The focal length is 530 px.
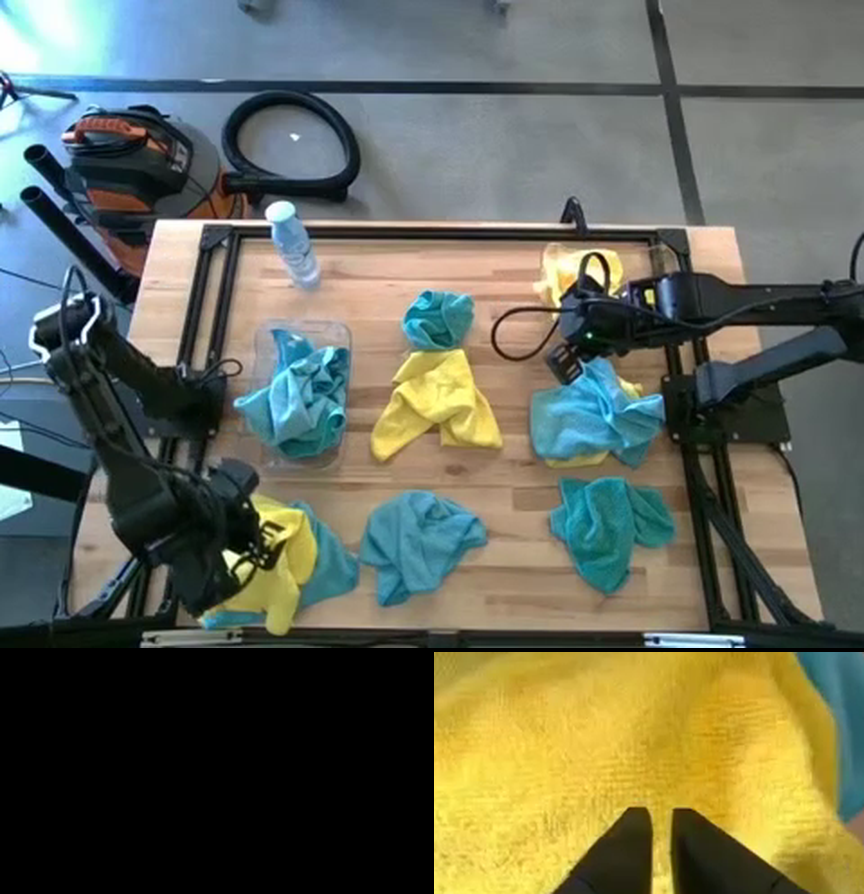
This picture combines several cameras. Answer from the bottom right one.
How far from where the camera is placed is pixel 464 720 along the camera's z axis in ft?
0.482

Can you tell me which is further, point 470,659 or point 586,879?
point 470,659

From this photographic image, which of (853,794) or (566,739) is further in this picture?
(853,794)

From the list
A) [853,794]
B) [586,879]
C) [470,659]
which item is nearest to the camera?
[586,879]

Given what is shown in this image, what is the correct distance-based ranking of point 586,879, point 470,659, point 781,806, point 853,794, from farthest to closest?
point 853,794 > point 470,659 > point 781,806 > point 586,879

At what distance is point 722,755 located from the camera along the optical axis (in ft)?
0.490

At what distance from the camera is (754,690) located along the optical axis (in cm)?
15.4

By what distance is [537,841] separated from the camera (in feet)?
0.460

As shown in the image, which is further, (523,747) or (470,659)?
(470,659)

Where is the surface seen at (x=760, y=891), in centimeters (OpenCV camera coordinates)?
(1.4, 1.5, 7.1)

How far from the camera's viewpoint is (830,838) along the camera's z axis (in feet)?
0.438

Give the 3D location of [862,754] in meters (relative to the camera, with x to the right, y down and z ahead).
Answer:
(0.095, -0.009, 0.243)

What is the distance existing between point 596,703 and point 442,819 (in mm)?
53

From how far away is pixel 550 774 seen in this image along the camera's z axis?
0.143m

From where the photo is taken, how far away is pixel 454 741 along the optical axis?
14.5 centimetres

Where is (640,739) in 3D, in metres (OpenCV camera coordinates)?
(-0.003, -0.009, 0.146)

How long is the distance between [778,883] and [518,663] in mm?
111

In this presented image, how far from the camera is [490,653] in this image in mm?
203

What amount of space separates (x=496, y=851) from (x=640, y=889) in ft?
0.254

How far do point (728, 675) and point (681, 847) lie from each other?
80mm

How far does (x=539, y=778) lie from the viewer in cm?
14.3

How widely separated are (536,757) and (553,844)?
0.079 ft

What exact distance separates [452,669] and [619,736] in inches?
3.78
